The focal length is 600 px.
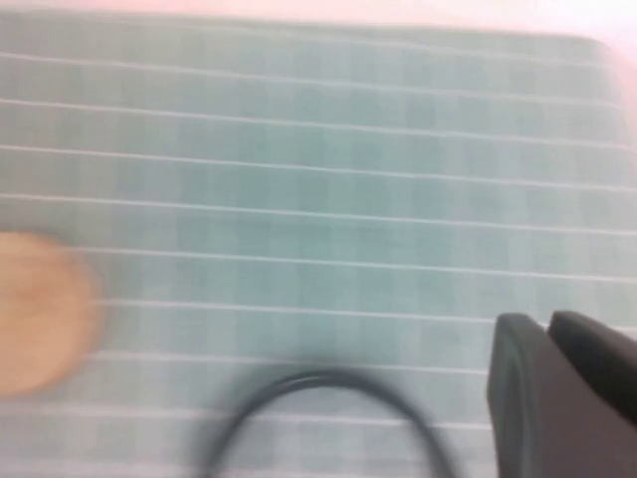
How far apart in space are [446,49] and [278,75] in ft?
0.518

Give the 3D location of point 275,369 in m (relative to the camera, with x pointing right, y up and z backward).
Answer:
(-0.027, -0.094, -0.454)

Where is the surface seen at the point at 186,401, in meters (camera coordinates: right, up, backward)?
(-0.091, -0.115, -0.444)

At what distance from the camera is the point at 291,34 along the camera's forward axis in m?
0.544

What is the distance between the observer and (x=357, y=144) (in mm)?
517

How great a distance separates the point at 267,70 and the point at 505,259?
261 millimetres

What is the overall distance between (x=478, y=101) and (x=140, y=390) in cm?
37.5

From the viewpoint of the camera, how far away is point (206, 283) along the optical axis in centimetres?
47.0

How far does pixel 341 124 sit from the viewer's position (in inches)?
20.54

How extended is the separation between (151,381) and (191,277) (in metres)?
0.083

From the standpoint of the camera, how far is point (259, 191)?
19.54 inches

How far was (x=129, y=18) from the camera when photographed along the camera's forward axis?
1.746 ft

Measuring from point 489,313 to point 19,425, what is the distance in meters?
0.359

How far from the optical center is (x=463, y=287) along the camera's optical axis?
48.7cm

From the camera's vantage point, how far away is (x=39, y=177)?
483 millimetres

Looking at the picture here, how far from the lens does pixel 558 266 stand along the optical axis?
1.638 feet

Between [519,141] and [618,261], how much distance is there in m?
0.130

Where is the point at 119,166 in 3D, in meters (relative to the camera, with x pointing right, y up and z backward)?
(-0.155, 0.064, -0.492)
